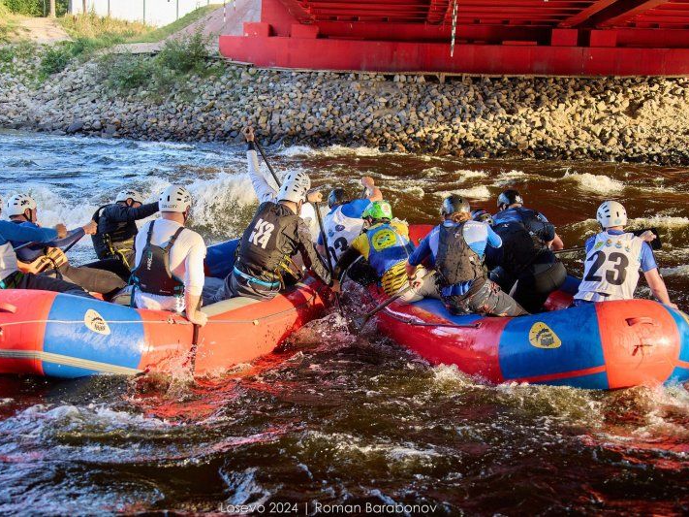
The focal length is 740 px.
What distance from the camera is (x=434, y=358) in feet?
21.3

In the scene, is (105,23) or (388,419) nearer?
(388,419)

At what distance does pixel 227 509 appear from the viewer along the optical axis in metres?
4.06

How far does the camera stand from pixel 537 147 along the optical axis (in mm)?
18712

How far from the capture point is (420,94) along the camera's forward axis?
20547 mm

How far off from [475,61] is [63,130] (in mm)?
12470

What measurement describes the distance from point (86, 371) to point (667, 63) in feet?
65.7

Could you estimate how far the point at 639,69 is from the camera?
21.1m

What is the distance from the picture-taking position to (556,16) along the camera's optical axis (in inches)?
794

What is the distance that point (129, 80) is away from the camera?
79.8 ft

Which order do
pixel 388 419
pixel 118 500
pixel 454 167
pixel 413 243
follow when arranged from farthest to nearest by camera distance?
pixel 454 167, pixel 413 243, pixel 388 419, pixel 118 500

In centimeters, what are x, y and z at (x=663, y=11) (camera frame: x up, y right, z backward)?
(626, 808, -1893)

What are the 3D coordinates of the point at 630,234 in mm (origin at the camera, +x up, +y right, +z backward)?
(198, 2332, -6092)

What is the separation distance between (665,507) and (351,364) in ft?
9.77

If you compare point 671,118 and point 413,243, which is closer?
point 413,243

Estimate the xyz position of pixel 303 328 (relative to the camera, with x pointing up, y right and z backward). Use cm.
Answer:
(-68, -40, -722)

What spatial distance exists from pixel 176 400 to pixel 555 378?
2.88 metres

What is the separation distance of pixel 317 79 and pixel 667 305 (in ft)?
55.1

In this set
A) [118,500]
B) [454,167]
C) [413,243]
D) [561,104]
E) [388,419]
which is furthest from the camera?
[561,104]

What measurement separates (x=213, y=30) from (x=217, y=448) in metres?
29.2

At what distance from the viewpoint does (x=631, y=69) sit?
21091mm

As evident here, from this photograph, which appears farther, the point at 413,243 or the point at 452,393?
the point at 413,243

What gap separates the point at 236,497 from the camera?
4.20m
